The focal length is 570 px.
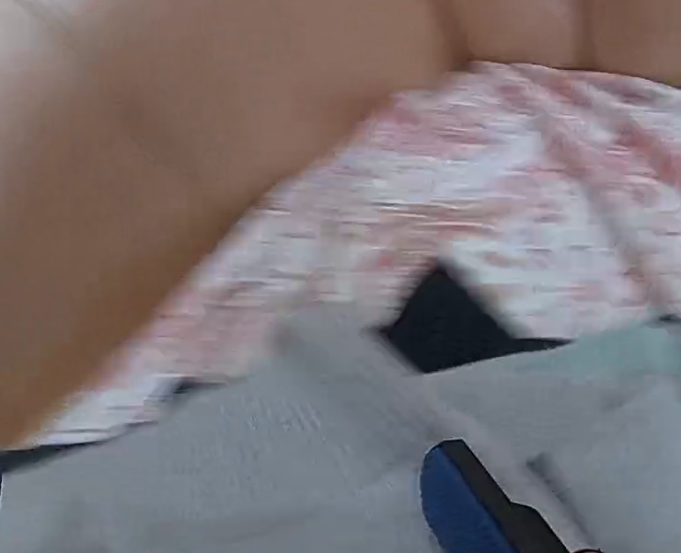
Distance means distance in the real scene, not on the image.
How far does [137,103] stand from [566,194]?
227 mm

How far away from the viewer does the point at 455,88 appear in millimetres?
342

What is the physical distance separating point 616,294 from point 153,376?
21.0cm

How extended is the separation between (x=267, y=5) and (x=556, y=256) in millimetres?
227

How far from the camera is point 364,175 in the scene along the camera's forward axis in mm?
302

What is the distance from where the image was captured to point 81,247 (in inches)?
11.68

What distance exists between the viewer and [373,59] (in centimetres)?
37.9

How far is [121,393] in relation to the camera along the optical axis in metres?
0.262

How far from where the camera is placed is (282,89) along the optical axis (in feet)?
1.133

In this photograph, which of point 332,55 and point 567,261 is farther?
point 332,55

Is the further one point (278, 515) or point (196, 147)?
point (196, 147)

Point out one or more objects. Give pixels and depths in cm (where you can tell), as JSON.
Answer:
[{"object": "floral cover", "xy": [677, 239], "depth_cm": 20.2}, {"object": "dark garment", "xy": [448, 321]}]

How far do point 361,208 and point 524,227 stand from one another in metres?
0.086

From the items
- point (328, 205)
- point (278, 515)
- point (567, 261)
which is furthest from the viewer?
point (328, 205)

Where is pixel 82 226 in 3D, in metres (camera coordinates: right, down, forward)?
(-0.143, -0.029, 0.294)

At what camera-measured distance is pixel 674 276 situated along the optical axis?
0.188 meters

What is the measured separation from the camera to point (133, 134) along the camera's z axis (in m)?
0.295

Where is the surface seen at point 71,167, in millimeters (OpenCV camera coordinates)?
(-144, -61, 279)
